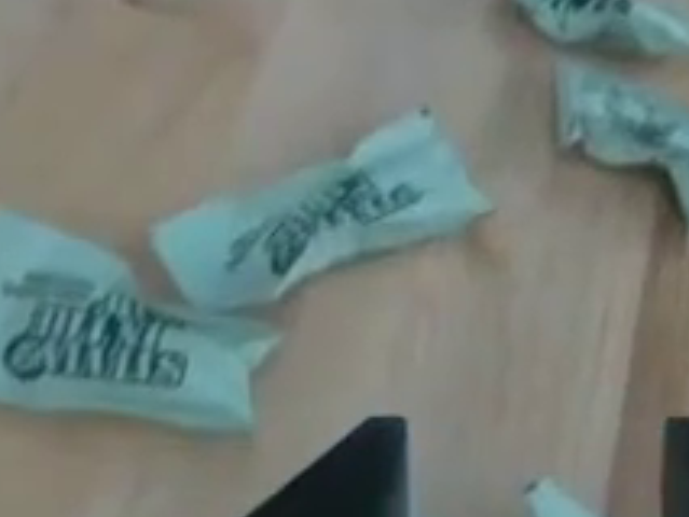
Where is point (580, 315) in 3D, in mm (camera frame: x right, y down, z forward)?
(46, 11, 201)

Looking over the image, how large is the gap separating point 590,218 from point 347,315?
54 mm

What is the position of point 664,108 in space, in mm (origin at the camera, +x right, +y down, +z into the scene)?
(65, -30, 209)

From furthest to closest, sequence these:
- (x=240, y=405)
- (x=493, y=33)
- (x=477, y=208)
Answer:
(x=493, y=33) → (x=477, y=208) → (x=240, y=405)

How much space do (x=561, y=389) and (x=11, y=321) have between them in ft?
0.326

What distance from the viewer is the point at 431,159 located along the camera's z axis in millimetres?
209

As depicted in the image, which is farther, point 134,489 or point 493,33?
point 493,33

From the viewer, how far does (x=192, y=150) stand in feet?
0.706

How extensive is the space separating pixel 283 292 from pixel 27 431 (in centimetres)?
5.1

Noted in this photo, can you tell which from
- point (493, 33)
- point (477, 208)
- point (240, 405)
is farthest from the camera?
point (493, 33)

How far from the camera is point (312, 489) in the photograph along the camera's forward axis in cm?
8.8

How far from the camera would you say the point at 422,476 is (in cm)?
18.5

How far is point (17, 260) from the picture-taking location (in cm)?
19.6

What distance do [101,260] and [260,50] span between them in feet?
0.200

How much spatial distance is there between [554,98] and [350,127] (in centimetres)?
4.5

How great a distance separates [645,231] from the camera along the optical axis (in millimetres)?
211

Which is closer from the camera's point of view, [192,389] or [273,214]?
[192,389]

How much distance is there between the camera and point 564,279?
0.205 meters

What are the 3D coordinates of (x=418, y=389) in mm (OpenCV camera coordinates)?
(14, 24, 193)

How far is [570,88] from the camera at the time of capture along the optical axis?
21.3cm

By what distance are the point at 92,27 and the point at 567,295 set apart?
113 millimetres

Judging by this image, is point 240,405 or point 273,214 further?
point 273,214

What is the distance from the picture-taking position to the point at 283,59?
0.745ft
